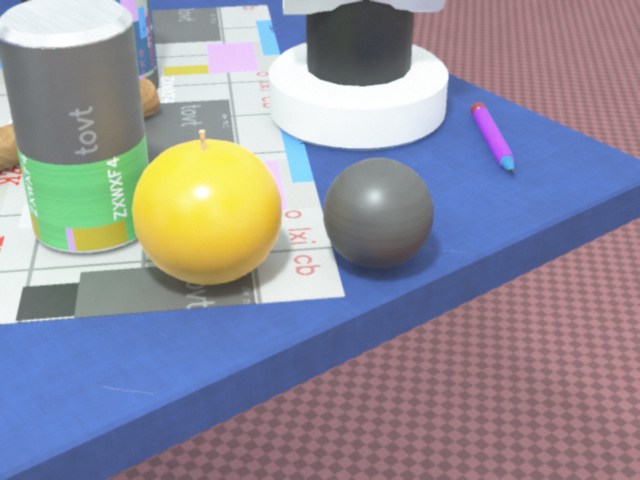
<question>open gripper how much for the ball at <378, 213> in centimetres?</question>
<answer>5.5cm.</answer>
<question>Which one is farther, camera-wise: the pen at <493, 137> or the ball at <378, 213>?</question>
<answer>The pen.</answer>
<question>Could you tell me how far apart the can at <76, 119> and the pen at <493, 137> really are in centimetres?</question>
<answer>26.9cm.</answer>
